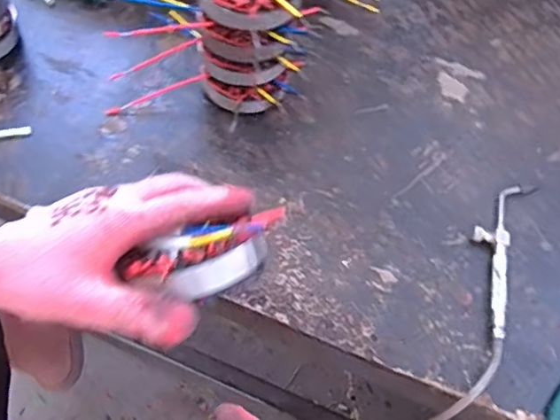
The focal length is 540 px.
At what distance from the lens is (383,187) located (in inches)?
20.87

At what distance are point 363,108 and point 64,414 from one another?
717mm

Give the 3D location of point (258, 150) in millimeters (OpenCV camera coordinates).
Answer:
(-21, -59, 535)

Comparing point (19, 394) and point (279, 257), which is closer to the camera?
point (279, 257)

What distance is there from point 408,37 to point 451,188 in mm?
203

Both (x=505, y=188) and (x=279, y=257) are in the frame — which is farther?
(x=505, y=188)

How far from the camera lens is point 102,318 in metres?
0.272

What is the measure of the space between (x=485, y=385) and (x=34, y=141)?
447 millimetres

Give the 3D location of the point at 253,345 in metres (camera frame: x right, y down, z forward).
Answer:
(-0.048, 0.247, 0.994)

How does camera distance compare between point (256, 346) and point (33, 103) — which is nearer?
point (33, 103)

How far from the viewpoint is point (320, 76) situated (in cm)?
58.8

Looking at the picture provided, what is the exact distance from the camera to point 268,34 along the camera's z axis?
0.470m

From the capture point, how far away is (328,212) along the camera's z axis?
0.508m

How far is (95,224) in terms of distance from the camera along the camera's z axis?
289 mm

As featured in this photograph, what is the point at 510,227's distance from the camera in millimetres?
524

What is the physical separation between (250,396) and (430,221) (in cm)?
44.4

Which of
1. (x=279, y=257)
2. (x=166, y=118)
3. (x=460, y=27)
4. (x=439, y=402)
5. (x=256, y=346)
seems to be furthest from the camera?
(x=256, y=346)

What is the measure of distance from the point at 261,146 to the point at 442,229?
7.45 inches

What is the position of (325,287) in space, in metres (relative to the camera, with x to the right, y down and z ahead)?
(0.039, 0.067, 0.470)

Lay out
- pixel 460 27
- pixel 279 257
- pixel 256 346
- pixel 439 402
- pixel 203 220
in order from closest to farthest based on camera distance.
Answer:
pixel 203 220 < pixel 279 257 < pixel 460 27 < pixel 439 402 < pixel 256 346

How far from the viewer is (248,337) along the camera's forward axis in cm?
99.7

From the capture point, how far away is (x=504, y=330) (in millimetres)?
461

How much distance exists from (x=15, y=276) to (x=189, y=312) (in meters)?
0.093
